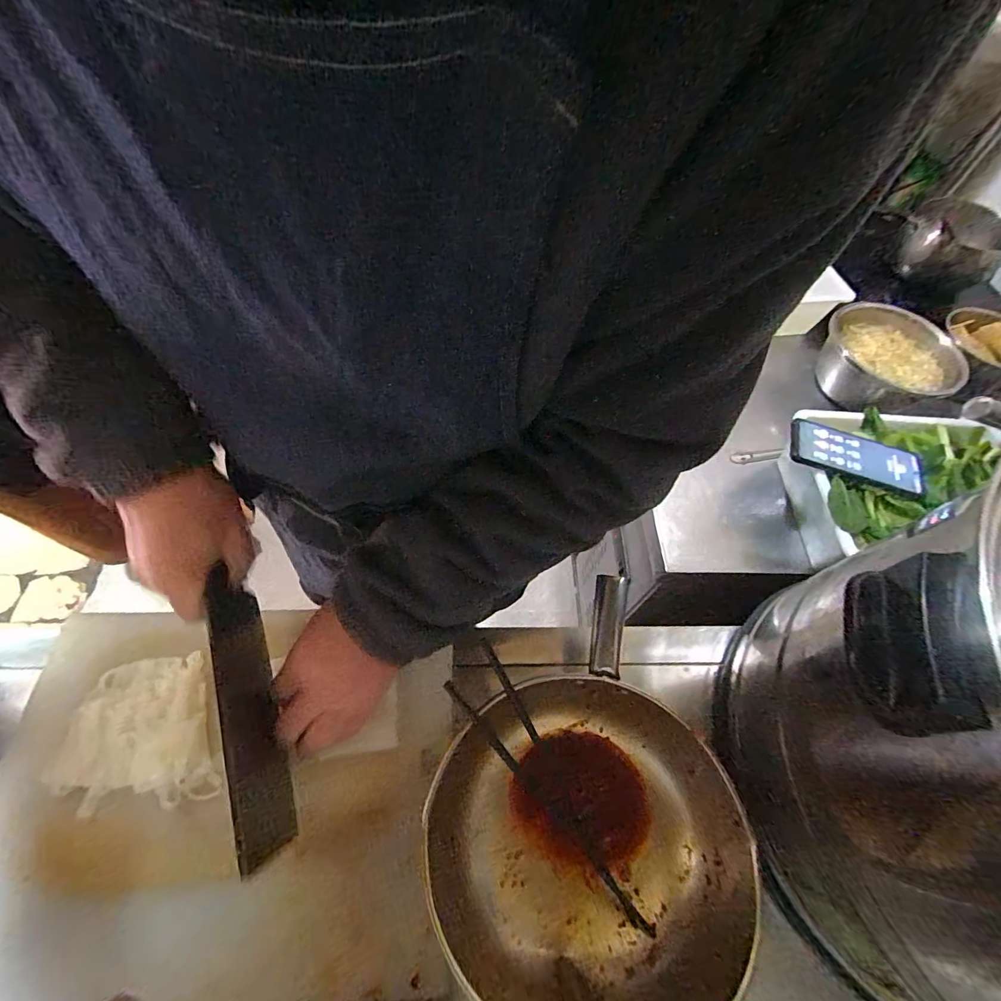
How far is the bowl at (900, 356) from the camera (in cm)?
75.8
